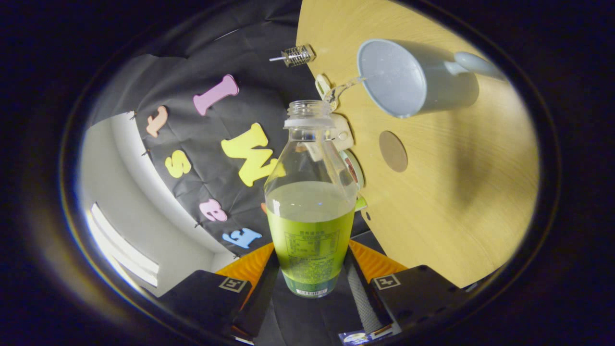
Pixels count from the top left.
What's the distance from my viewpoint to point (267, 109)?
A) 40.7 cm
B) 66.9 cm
B)
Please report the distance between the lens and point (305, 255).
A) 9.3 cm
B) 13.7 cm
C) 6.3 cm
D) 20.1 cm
A)
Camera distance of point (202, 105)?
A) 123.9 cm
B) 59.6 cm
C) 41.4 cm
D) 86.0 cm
B)
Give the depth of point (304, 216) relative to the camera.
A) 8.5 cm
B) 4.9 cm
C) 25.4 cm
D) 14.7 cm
A)
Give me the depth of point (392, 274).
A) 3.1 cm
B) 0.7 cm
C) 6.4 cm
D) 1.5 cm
C)
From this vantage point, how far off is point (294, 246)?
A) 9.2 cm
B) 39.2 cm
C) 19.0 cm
A)
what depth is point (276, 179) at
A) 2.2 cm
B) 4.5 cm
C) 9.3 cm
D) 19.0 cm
C)
